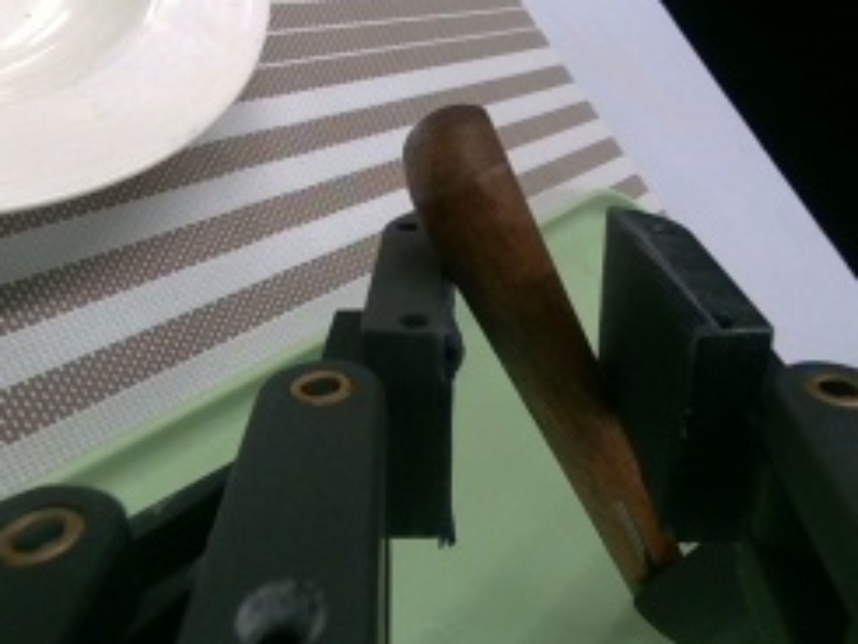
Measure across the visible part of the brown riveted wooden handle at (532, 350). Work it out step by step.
Real size ≈ 1.0 cm
Endpoints: (507, 362), (580, 329)
Size in pixels = √((580 − 507)² + (362 − 329)²) = 80 px
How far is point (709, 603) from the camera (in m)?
0.11
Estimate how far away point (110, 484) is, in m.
0.16
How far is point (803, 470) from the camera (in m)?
0.06
